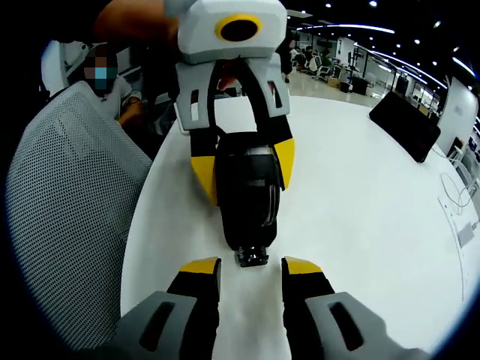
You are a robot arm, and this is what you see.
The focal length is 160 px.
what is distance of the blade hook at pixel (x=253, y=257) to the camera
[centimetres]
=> About 12.2 centimetres
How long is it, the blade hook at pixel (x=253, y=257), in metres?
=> About 0.028 metres
